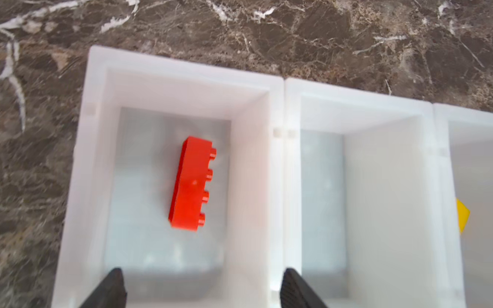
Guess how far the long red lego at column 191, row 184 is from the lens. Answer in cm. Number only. 18
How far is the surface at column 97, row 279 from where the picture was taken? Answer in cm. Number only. 16
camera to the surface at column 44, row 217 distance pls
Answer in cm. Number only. 17
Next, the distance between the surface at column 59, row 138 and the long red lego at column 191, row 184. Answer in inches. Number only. 4
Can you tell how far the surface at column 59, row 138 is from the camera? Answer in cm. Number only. 18
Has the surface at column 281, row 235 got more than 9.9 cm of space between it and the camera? yes
